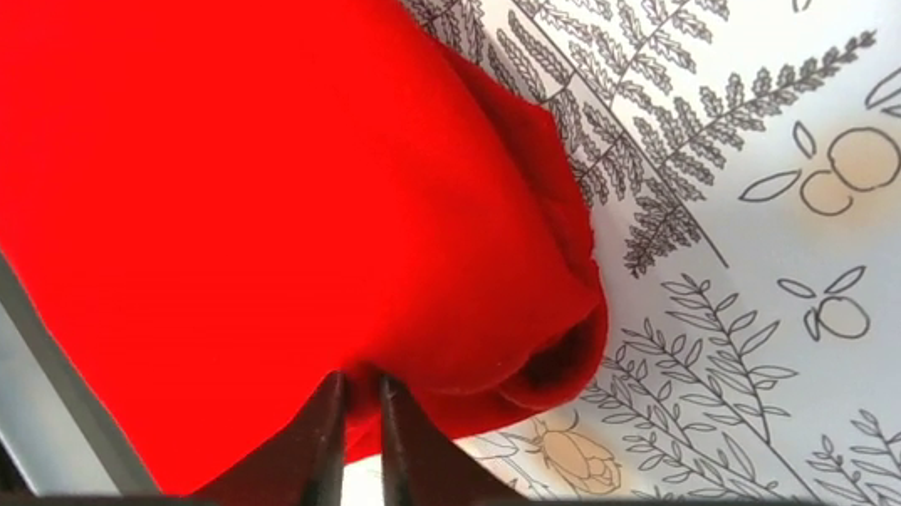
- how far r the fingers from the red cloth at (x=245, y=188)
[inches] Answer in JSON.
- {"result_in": 2.1}
